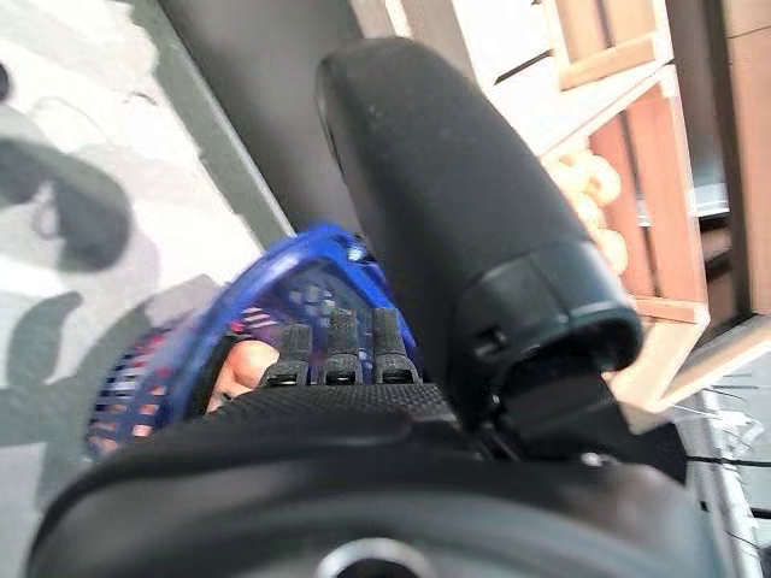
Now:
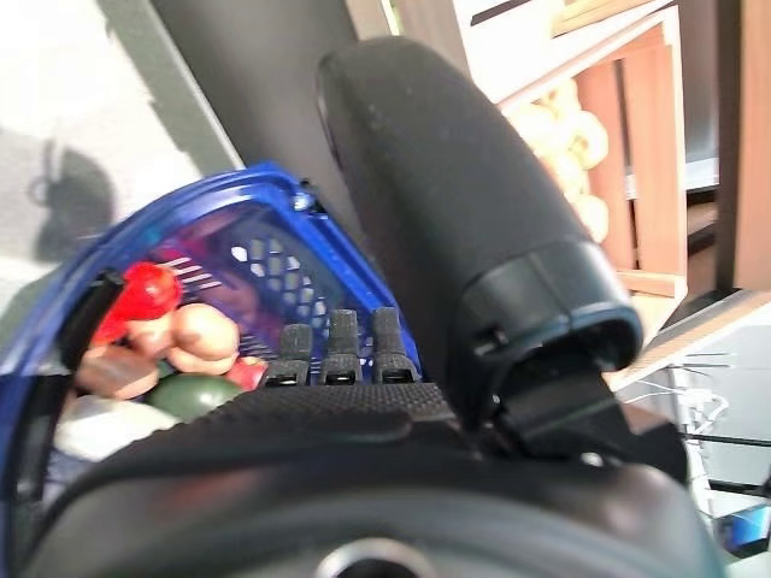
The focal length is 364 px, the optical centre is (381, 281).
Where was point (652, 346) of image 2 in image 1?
[682, 371]
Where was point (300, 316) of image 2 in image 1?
hidden
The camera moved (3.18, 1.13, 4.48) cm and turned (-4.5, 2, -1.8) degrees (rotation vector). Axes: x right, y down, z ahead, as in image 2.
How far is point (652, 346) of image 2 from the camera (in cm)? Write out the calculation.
In image 1: (682, 371)
Lens distortion: small
Without the rotation = (682, 371) rotated by (4.5, -2, 1.8) degrees = (654, 348)
Disparity in x = 654 - 652 = 2 px, too small to triangulate
Depth by eye ≈ 58.5 cm
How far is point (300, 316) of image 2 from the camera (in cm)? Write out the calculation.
In image 1: hidden, so can't triangulate
Depth by eye ≈ 45.2 cm
